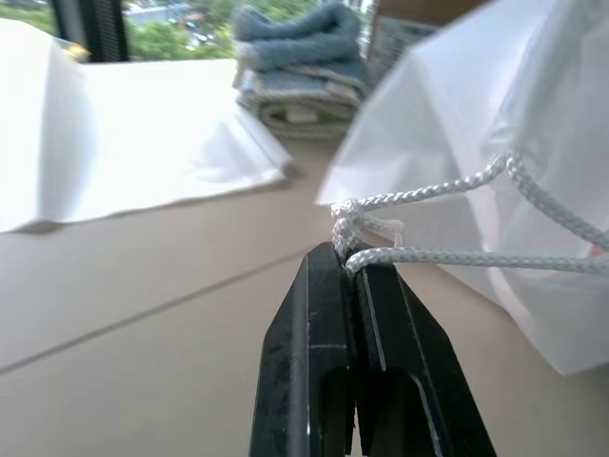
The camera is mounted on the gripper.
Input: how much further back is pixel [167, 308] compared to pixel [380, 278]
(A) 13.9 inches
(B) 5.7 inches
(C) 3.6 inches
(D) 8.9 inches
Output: B
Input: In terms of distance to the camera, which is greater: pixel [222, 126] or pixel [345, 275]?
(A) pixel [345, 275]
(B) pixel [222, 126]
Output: B
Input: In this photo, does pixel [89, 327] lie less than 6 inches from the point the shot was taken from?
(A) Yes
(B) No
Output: B
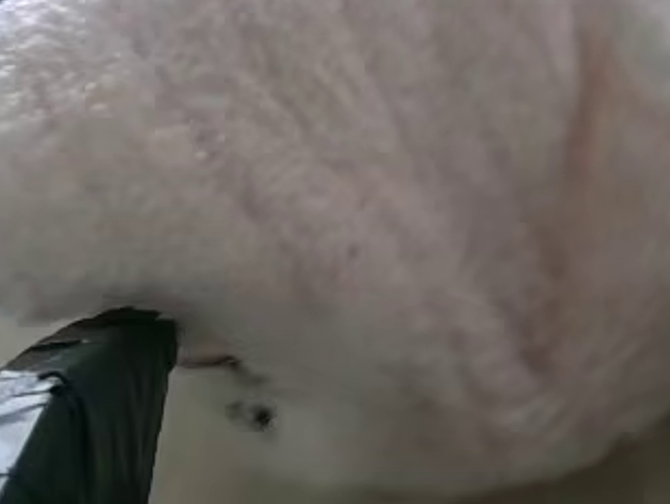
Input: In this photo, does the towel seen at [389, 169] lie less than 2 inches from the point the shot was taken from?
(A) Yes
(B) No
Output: B
